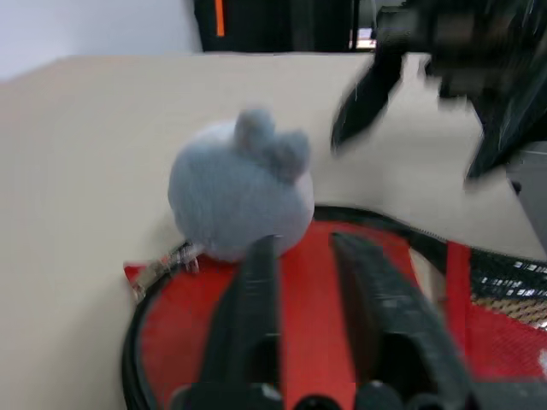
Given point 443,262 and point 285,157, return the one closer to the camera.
Point 285,157.
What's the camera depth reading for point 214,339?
0.068 m.
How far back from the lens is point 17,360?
0.170 m.
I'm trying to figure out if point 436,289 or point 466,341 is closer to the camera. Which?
Point 466,341.
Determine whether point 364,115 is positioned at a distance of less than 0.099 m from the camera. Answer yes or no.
No.
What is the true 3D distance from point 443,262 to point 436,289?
0.020 m.
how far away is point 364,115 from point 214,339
0.166 m.
